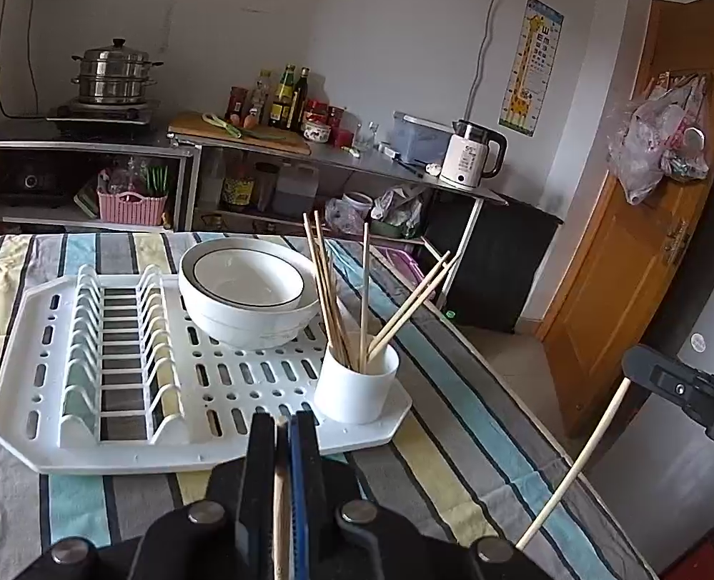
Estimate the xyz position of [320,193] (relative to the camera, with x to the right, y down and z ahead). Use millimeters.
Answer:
(-148, -408, 1837)

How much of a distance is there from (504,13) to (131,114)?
5.377 ft

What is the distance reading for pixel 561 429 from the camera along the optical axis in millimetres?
1694

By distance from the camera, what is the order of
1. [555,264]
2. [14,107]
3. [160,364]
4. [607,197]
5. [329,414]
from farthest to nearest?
[555,264]
[607,197]
[14,107]
[329,414]
[160,364]

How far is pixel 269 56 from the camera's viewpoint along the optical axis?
1506mm

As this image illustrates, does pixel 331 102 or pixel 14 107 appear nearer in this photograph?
pixel 14 107

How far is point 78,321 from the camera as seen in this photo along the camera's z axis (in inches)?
15.06

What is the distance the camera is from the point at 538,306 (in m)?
2.29

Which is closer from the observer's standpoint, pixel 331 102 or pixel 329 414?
pixel 329 414

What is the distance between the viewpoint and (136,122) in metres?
1.09

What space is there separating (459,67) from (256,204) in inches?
42.57

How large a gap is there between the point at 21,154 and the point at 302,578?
154.4 centimetres

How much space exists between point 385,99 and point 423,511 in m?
1.69

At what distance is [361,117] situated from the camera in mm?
1722

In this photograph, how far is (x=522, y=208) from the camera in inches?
77.41

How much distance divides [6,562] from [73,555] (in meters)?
0.25

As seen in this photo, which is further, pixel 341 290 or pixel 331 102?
pixel 331 102

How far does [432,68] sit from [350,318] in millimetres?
1553

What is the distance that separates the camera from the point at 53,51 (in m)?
1.19

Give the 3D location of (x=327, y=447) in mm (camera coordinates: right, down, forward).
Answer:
(-22, 133, 355)

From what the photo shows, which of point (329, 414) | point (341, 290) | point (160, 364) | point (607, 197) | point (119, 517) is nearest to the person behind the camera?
point (119, 517)

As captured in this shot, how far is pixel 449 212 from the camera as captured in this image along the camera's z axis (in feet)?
6.10

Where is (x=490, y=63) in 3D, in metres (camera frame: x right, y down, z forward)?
(0.648, -1.022, 1.761)
